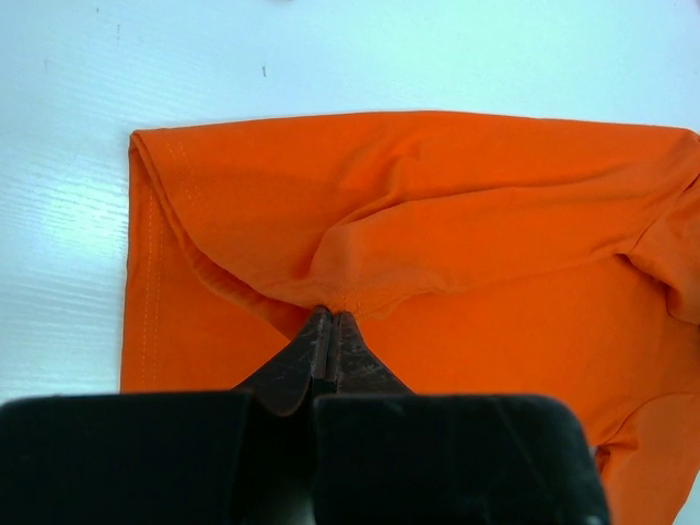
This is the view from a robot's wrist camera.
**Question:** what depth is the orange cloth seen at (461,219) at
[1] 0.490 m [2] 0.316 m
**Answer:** [2] 0.316 m

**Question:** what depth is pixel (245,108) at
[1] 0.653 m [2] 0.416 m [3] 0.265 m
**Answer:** [3] 0.265 m

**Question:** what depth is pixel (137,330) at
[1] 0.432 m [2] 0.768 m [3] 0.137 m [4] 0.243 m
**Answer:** [4] 0.243 m

